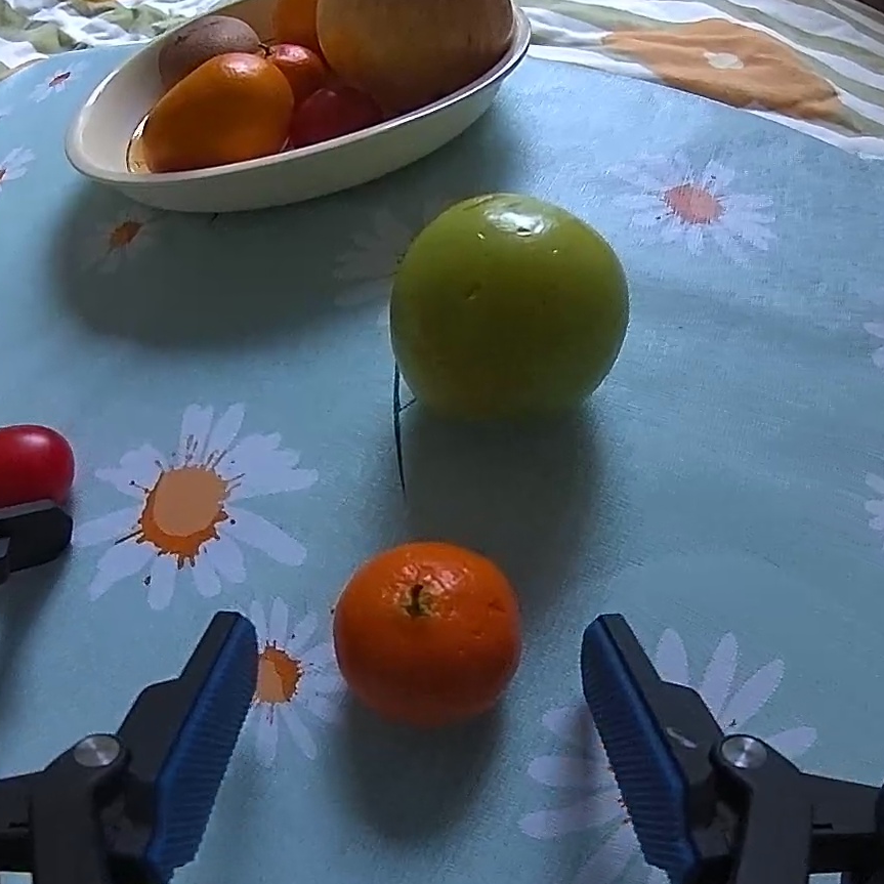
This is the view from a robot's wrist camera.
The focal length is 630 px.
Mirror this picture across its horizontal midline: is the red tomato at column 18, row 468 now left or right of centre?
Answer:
Left
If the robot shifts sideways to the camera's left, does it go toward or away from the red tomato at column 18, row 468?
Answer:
Toward
